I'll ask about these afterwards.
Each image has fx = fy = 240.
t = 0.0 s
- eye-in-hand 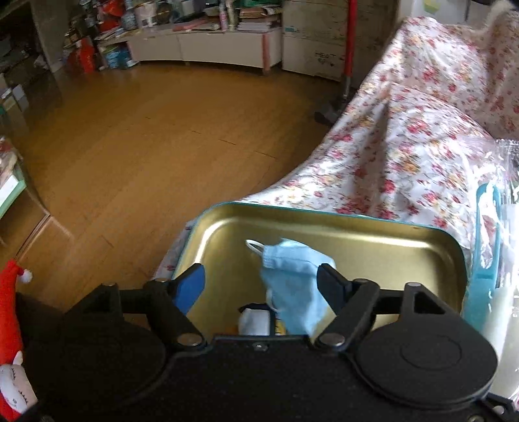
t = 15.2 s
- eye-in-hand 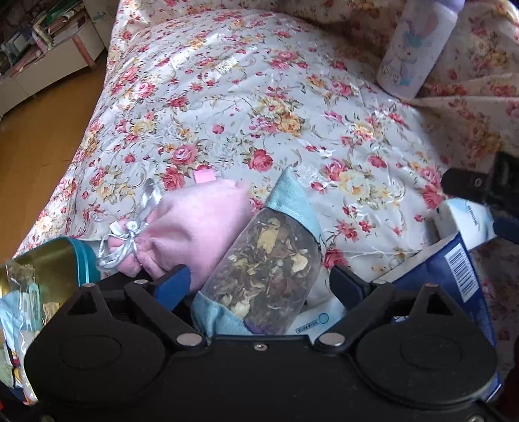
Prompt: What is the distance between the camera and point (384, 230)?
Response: ~0.192m

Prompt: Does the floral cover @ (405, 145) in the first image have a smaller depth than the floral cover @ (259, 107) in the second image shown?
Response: no

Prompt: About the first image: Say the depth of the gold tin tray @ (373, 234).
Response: ~0.242m

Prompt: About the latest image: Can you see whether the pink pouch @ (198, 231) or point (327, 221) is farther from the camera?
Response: point (327, 221)

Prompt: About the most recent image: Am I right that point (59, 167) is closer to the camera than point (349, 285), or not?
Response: no

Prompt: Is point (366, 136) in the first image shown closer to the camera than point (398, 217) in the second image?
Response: no

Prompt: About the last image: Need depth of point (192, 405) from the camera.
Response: ~0.037m

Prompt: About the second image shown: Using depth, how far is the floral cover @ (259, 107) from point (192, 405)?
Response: ~0.257m

